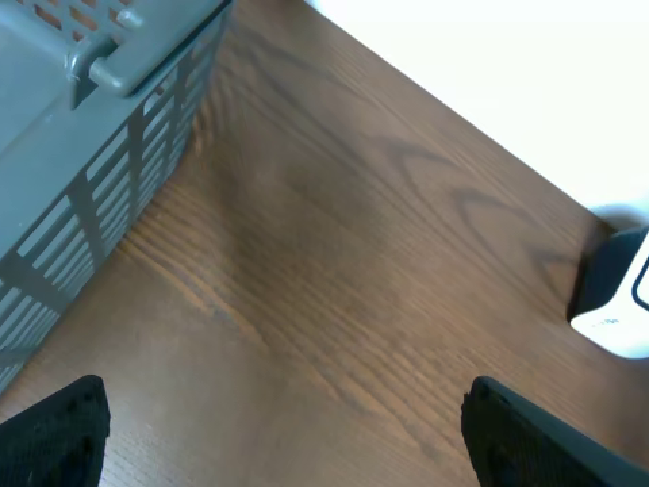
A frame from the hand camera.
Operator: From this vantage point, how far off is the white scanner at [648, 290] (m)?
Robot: 0.456
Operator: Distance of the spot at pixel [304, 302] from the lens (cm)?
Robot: 40.0
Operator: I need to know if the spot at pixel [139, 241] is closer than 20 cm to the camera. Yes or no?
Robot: No.
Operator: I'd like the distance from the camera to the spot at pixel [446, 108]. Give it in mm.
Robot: 531
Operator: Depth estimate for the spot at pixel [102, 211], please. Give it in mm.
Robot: 209
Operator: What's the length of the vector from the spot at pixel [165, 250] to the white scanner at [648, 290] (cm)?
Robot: 46.3
